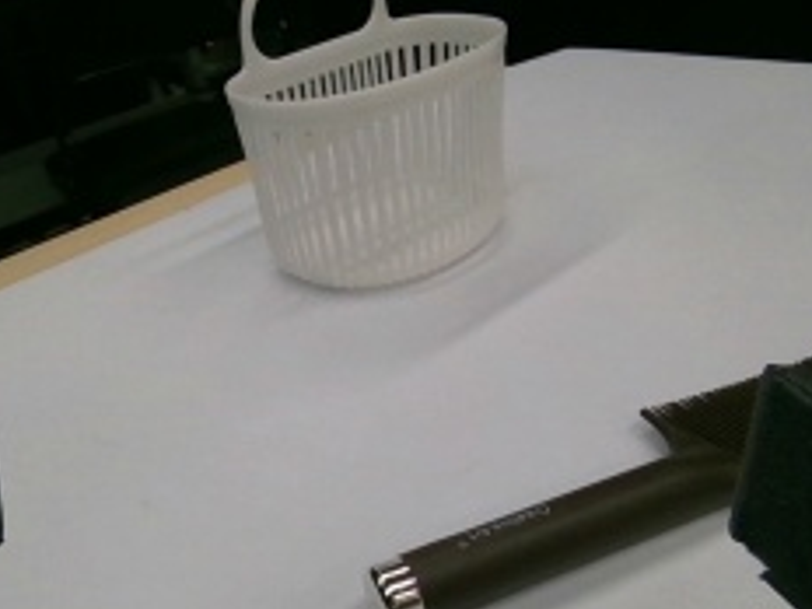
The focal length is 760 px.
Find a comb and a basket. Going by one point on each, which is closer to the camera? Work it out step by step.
Comb: at (621, 495), depth ≈ 21.4 cm
Basket: at (376, 141), depth ≈ 31.6 cm
Compare the depths: 21.4 < 31.6
Closer: comb
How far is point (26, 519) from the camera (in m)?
0.266
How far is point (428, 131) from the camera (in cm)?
32.2
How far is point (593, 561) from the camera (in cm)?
21.5
